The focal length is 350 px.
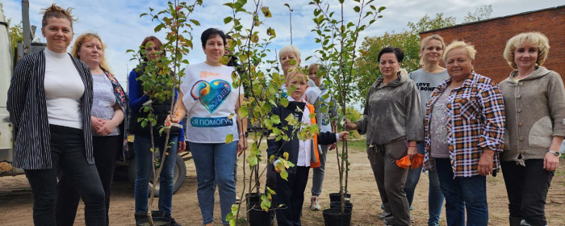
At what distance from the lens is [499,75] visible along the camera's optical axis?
19.1m

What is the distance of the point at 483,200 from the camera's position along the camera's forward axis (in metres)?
2.35

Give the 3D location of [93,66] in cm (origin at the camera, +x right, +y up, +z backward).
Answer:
(-154, 38, -284)

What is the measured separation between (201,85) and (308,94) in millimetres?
1287

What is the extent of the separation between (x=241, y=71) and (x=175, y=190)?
3467mm

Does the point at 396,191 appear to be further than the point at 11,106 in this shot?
Yes

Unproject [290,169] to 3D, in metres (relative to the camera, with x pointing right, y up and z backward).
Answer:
(0.07, -0.46, -2.83)

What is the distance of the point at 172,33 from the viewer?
2.46 metres

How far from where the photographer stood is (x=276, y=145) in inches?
110

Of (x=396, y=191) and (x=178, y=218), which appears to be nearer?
(x=396, y=191)

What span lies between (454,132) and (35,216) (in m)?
2.71

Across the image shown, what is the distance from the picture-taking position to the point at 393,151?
282cm

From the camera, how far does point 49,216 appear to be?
2.11 m

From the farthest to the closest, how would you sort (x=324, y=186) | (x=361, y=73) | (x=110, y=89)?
1. (x=324, y=186)
2. (x=361, y=73)
3. (x=110, y=89)

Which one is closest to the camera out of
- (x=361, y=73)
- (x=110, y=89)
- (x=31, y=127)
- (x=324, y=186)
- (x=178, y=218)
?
(x=31, y=127)

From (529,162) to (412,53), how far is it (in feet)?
81.6

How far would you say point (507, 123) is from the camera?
237 centimetres

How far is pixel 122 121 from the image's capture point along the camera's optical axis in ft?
9.02

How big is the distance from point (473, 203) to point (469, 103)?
676 millimetres

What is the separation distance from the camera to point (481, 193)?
2346 mm

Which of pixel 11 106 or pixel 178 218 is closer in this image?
pixel 11 106

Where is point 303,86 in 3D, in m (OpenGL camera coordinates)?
(0.18, 0.23, -3.02)

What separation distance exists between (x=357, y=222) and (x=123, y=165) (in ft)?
12.3
